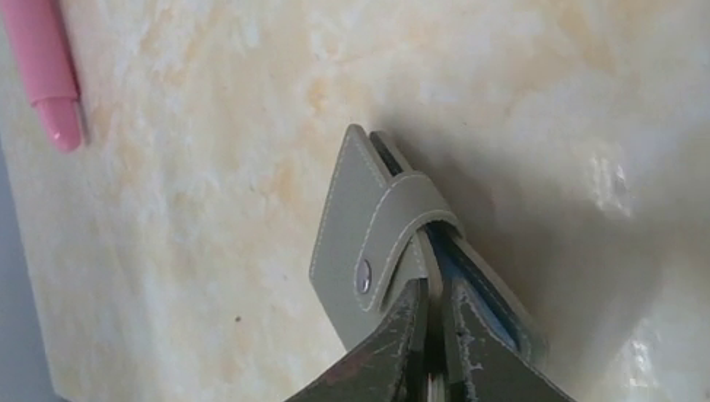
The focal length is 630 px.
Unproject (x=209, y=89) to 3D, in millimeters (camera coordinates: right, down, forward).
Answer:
(-71, -56, 329)

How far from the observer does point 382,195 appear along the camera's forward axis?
0.621ft

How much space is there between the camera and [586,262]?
0.545ft

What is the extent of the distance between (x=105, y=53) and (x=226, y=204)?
0.17 m

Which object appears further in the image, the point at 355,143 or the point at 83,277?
the point at 83,277

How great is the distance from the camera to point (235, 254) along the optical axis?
335 millimetres

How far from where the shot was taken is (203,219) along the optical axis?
360 millimetres

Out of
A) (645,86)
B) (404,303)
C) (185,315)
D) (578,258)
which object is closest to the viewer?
(404,303)

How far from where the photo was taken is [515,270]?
7.37 inches

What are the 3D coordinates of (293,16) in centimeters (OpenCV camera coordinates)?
(-2.3, -7.4, 26.0)

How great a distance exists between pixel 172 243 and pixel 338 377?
1.083 ft

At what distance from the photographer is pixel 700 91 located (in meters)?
0.13

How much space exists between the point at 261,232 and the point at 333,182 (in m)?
0.09

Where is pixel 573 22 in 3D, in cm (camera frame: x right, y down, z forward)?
(5.7, -4.7, 15.8)

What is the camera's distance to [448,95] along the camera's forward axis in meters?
0.20

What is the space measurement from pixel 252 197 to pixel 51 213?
0.38 m

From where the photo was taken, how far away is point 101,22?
1.422 ft

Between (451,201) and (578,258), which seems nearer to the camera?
(578,258)

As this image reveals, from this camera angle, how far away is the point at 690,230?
141 mm

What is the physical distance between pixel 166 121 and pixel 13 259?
49.8cm

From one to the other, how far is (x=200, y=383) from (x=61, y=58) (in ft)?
0.83

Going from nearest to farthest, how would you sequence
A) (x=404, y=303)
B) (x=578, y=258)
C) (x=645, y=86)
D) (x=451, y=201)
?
(x=404, y=303) < (x=645, y=86) < (x=578, y=258) < (x=451, y=201)

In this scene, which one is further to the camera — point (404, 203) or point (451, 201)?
point (451, 201)
